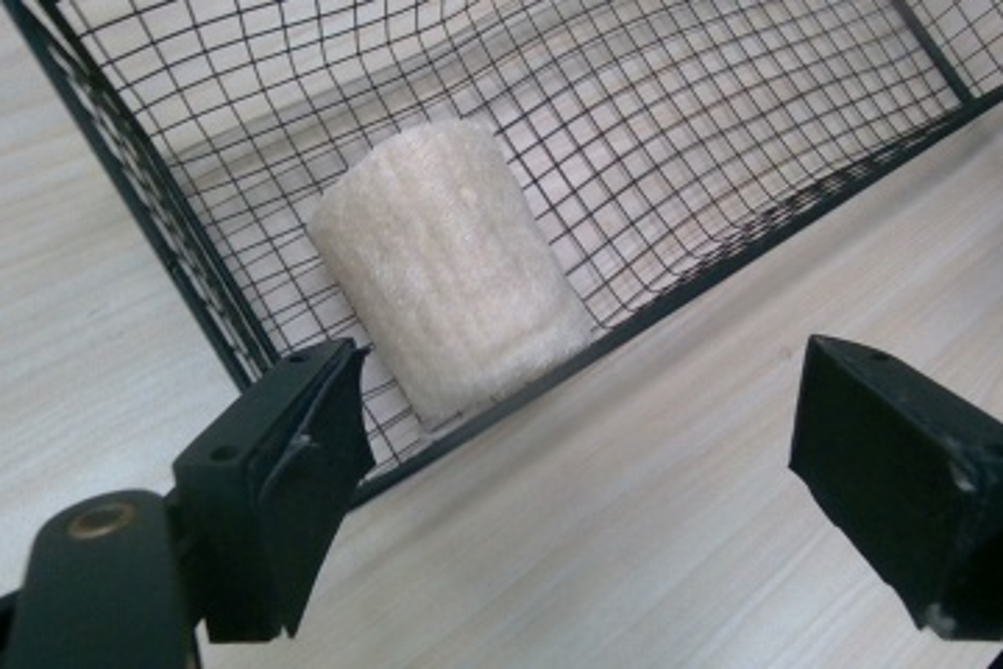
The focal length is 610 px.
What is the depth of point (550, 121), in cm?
25.9
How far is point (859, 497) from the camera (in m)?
0.082
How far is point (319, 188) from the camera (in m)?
0.224
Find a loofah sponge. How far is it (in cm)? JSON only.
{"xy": [433, 246], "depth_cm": 16.7}
